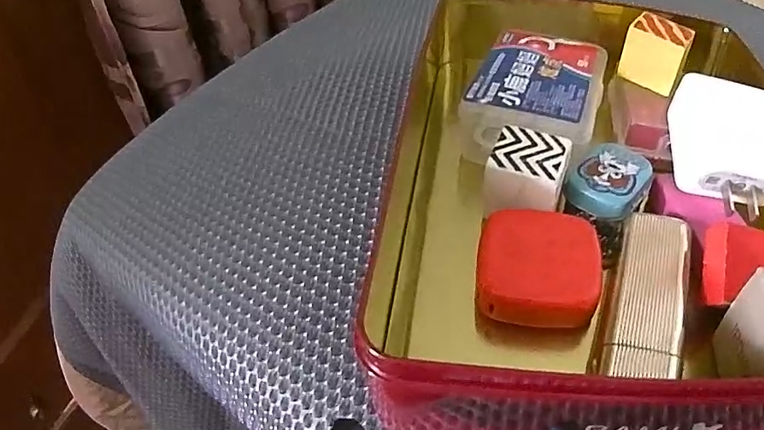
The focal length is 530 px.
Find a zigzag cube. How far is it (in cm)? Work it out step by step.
Location: (527, 163)
Endpoints: (484, 165), (561, 184)
Size in pixels = sqrt((561 - 484)^2 + (184 - 165)^2) = 79 px
Physical size: about 2.9 cm
Depth = focal length * physical size / size in pixels = 530 * 2.9 / 79 = 19.5 cm
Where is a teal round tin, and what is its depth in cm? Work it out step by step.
Location: (605, 180)
Endpoints: (565, 181), (631, 213)
Size in pixels = sqrt((631 - 565)^2 + (213 - 181)^2) = 73 px
Physical size: about 2.8 cm
Depth = focal length * physical size / size in pixels = 530 * 2.8 / 73 = 20.3 cm
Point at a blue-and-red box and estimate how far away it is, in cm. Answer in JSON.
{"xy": [537, 85], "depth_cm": 21.9}
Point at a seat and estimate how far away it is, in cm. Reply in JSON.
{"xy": [224, 282], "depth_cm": 21.1}
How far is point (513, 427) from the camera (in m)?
0.147
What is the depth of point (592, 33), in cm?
26.8
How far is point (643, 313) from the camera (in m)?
0.163
